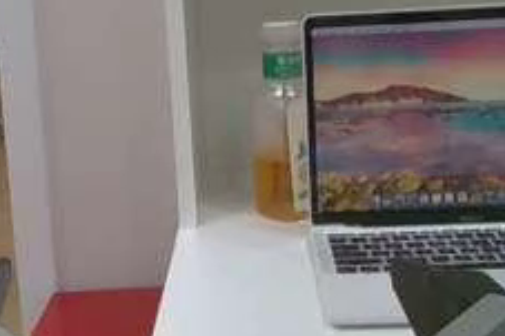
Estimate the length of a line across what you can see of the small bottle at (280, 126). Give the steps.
Physical span ≈ 20.3 cm
Edge pixels: (280, 23), (280, 219)
Span in pixels = 219 - 23 = 196 px
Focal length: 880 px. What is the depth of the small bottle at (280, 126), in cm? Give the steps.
Depth = focal length * physical span / span in pixels = 880 * 20.3 / 196 = 91.1 cm
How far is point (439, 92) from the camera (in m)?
0.809
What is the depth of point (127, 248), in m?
1.176
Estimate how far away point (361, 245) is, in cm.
78.7
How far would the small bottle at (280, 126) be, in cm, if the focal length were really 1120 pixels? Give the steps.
Depth = focal length * physical span / span in pixels = 1120 * 20.3 / 196 = 116.0 cm
